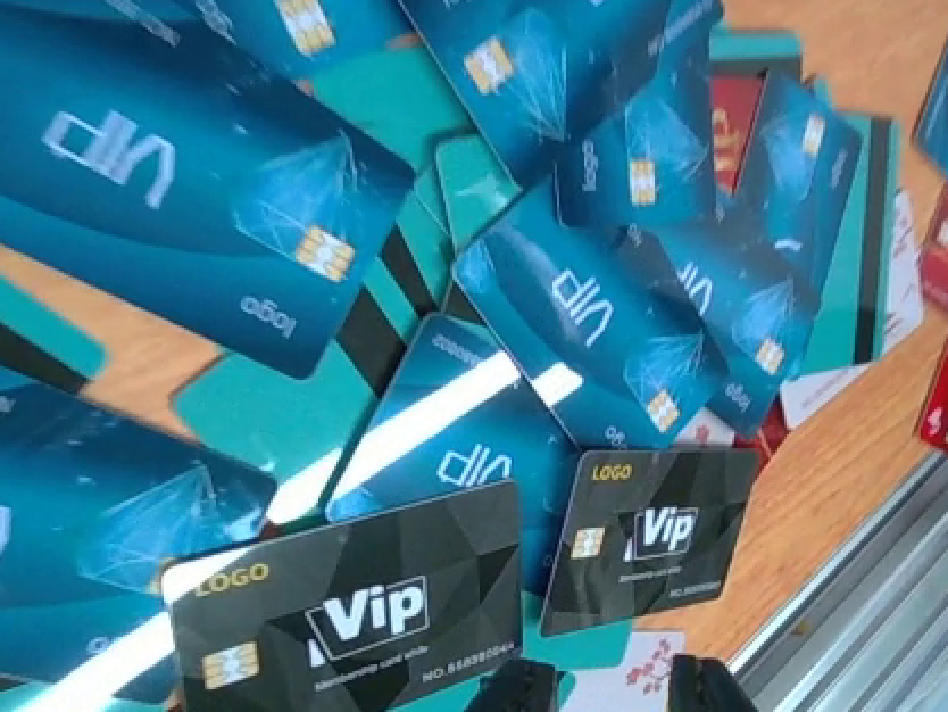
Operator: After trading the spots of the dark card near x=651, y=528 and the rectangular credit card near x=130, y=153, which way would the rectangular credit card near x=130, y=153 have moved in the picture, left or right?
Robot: right
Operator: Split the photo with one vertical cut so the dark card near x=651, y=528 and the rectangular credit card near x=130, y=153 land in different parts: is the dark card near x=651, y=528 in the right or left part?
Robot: right
